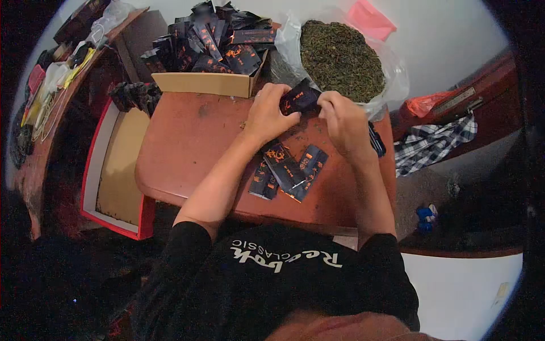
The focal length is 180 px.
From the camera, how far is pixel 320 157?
40.5cm

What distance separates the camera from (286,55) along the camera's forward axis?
0.34 meters

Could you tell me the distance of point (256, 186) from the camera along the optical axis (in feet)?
1.21

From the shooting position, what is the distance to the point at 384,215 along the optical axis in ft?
0.98

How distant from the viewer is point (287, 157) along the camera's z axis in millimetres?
393

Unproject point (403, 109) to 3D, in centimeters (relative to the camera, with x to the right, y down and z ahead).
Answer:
(64.2, -29.3, 64.3)

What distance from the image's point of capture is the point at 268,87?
0.33 metres

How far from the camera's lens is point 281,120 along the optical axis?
1.077 feet

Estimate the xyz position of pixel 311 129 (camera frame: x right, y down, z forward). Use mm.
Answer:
(98, -103, 435)

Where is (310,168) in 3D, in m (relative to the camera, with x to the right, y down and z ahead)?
(0.086, -0.003, 0.403)

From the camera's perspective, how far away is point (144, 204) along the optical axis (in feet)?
1.28

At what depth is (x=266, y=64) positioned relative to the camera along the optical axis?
0.43 meters

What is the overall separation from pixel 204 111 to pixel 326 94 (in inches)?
11.72
